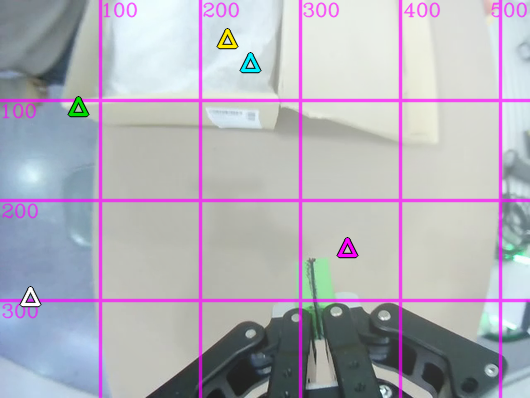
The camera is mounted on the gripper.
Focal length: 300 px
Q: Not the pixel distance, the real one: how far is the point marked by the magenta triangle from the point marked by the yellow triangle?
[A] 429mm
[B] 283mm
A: B
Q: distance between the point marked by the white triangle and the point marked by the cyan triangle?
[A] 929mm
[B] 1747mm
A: B
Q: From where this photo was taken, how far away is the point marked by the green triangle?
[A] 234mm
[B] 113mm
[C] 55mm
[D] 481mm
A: A
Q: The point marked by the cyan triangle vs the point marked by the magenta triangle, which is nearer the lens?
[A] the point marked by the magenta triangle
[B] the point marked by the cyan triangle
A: B
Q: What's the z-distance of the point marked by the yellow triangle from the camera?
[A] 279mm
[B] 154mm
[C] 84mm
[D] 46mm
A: A
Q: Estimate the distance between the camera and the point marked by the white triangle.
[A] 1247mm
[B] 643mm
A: A
